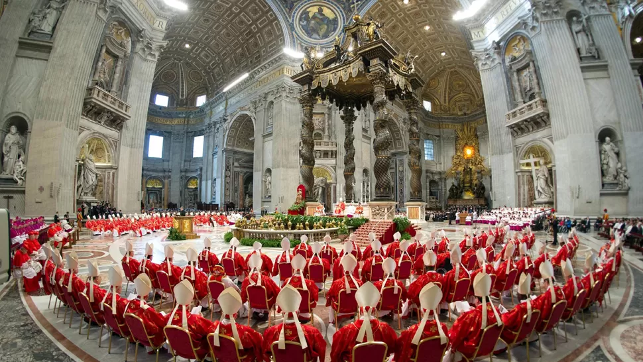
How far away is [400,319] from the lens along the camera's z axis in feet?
12.9

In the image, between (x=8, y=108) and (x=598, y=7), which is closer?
(x=8, y=108)

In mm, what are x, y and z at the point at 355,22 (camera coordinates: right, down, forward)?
(1493, -6915, 13039)

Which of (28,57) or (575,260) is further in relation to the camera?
(28,57)

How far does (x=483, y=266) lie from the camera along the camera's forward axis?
4.00 metres

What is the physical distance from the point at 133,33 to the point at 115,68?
271cm

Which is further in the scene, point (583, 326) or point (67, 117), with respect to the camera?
point (67, 117)

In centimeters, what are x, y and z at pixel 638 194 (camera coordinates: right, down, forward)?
(1545, 66, 1452)

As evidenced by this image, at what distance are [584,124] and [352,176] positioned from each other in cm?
1234

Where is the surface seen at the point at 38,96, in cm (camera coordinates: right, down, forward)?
(-1328, -396, 1397)

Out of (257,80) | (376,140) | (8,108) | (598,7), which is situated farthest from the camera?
(257,80)

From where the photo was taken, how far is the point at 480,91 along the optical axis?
34.4m

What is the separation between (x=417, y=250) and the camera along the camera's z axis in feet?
21.2

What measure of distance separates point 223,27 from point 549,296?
32.9m

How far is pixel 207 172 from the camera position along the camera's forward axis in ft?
113

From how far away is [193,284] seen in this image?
429cm

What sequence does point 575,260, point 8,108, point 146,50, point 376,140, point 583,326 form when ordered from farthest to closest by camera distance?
point 146,50
point 8,108
point 376,140
point 575,260
point 583,326

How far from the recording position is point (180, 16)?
87.0 ft

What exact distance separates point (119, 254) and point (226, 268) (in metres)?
3.64

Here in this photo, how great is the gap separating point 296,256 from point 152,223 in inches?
591

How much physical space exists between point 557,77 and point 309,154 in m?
14.4

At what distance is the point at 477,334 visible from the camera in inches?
99.2

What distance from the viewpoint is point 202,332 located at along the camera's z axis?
8.38 feet
